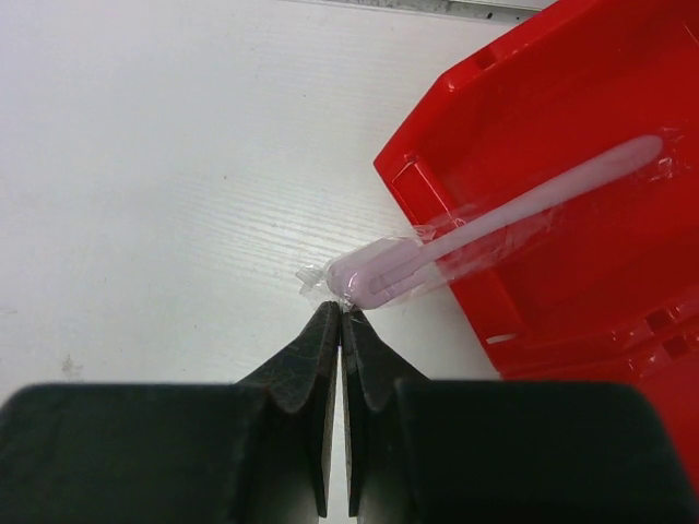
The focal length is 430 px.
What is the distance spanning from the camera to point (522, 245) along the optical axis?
22.1 cm

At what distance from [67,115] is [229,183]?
5.11 inches

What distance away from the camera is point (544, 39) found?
0.511 feet

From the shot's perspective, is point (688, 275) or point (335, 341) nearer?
point (335, 341)

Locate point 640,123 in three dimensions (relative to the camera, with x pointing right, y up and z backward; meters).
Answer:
(0.147, 0.069, -0.213)

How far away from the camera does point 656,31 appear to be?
0.657 feet

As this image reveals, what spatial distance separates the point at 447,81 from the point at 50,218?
0.272 meters

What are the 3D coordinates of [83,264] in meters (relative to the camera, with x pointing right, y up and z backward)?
(-0.174, -0.003, -0.282)

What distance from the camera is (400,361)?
93 millimetres

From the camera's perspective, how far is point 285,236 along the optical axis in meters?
0.255

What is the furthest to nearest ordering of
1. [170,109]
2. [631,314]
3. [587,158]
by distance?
[170,109]
[587,158]
[631,314]

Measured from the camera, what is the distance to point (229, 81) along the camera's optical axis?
263mm

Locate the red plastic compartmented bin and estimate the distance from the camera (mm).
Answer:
(546, 88), 195 mm

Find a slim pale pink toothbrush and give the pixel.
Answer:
(492, 213)

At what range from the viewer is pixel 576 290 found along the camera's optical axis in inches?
8.58

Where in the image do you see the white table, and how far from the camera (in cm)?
[165,164], 27.1 cm

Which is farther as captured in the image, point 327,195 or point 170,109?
point 170,109

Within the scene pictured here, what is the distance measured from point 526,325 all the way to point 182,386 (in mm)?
185

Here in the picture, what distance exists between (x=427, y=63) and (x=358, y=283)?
0.156 metres

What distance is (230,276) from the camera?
26.1 cm
